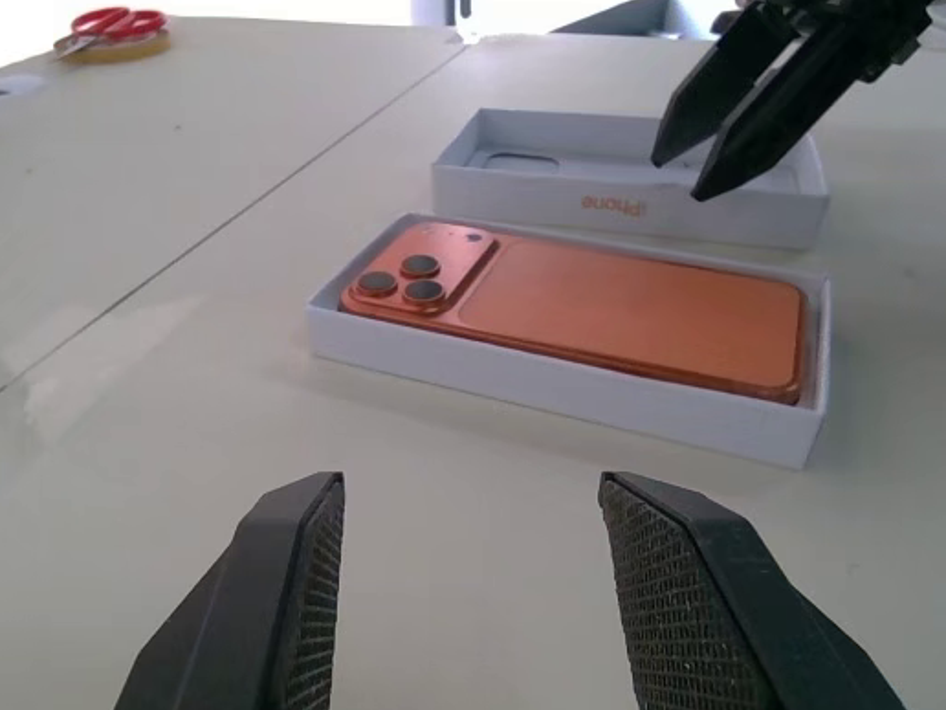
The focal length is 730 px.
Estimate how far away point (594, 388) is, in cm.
23.2
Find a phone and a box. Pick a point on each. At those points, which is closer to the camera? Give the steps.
Phone: pixel (701, 327), depth ~ 24.3 cm
Box: pixel (721, 421), depth ~ 22.0 cm
Comparison: 22.0 < 24.3
Closer to the camera: box
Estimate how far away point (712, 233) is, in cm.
32.9
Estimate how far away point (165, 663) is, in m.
0.065
